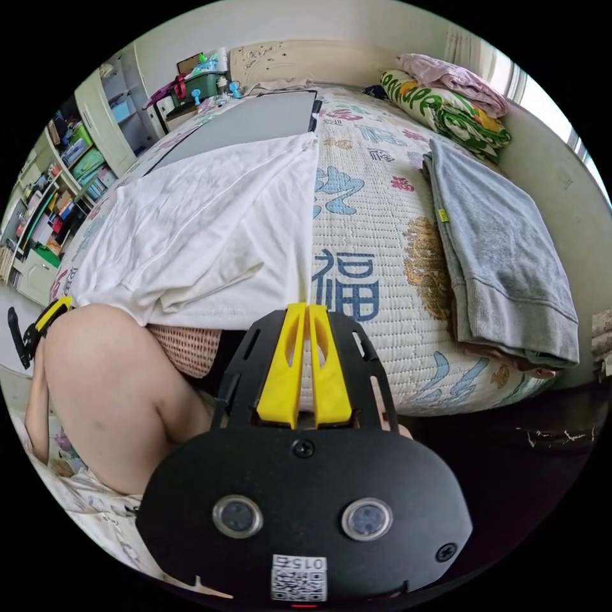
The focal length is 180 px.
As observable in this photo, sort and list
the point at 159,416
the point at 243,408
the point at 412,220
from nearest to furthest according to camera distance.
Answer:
the point at 243,408 → the point at 159,416 → the point at 412,220

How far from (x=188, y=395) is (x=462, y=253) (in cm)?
53.9

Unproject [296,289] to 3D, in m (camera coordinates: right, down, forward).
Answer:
(-0.016, -0.033, 0.256)

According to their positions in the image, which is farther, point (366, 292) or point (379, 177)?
point (379, 177)

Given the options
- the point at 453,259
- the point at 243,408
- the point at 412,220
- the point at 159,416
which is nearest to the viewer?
the point at 243,408

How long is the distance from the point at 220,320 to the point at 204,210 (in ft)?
0.682

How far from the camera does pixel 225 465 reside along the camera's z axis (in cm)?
3.8

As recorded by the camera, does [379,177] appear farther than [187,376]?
Yes

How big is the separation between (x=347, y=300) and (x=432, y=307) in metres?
0.150

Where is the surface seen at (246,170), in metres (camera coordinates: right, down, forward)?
(-0.128, -0.296, 0.297)

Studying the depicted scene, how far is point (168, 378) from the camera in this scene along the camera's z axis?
23.3 cm

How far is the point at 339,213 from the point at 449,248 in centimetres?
22.0

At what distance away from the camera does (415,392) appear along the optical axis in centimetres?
24.0

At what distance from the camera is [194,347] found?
0.817ft

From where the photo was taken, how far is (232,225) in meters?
0.263

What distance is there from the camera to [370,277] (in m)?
0.272

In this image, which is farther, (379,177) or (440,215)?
(379,177)

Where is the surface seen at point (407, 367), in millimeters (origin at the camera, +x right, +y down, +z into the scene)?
(150, 83, 237)

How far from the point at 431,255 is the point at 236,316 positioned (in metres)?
0.358

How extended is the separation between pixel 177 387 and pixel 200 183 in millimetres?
413

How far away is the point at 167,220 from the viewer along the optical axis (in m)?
0.271

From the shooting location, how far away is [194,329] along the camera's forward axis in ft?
0.816

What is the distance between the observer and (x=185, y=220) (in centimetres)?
26.5
